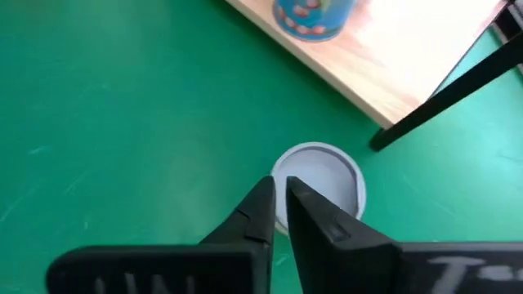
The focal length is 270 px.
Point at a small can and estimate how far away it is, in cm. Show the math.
Position in the image: (311, 19)
Edges: (276, 20), (346, 20)
Apparent size = 346 - 276 = 70 px
Actual size ≈ 5.7 cm
Distance = focal length * actual size / apparent size = 270 * 5.7 / 70 = 22.0 cm
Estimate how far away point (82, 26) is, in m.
0.269
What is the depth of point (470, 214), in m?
0.232
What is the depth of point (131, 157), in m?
0.230
